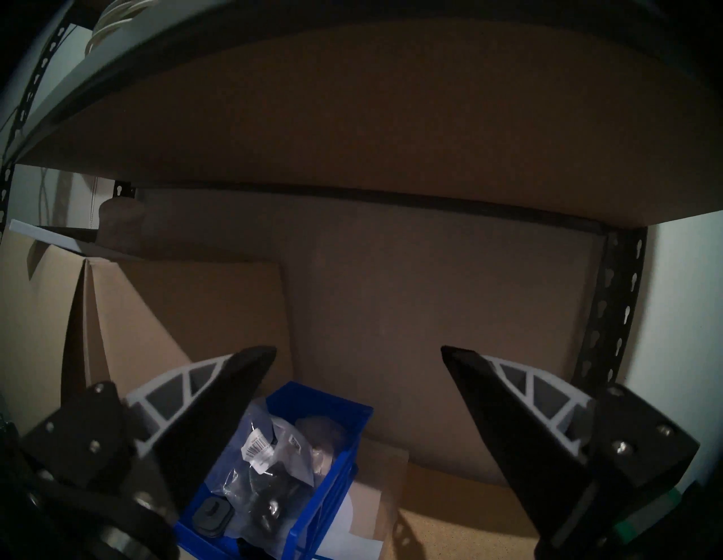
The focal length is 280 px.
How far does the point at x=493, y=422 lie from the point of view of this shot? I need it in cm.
7.8 cm
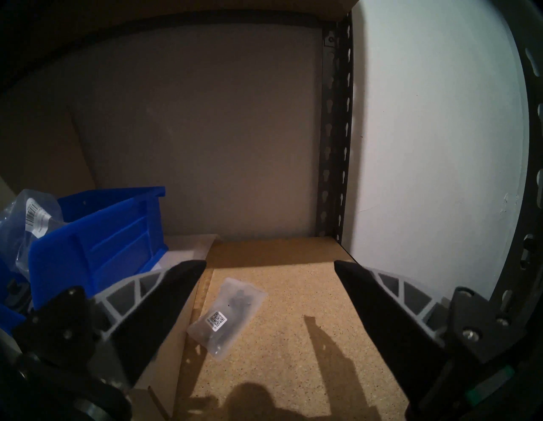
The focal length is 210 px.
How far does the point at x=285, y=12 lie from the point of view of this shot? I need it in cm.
25.8 cm
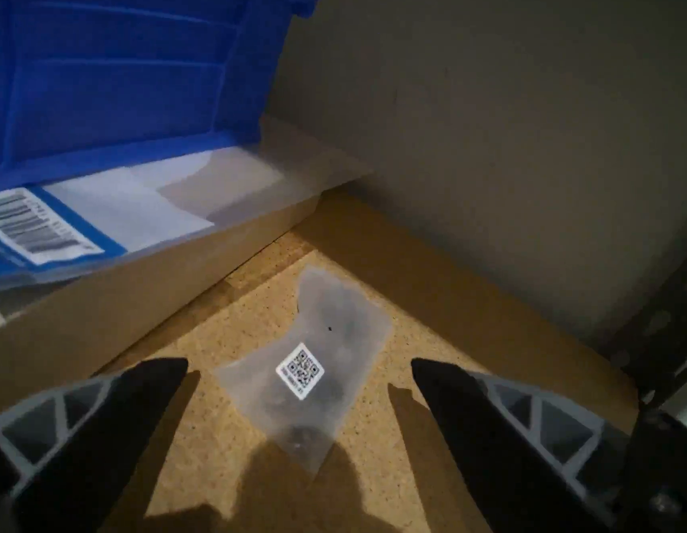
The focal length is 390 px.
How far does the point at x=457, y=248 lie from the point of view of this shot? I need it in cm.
29.1 cm
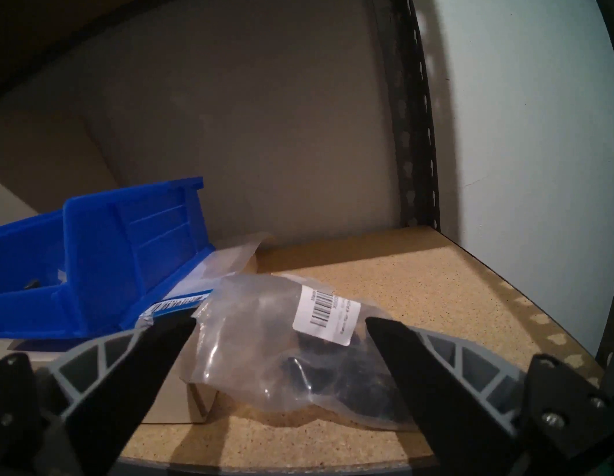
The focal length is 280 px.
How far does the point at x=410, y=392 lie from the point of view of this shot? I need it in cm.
8.4 cm
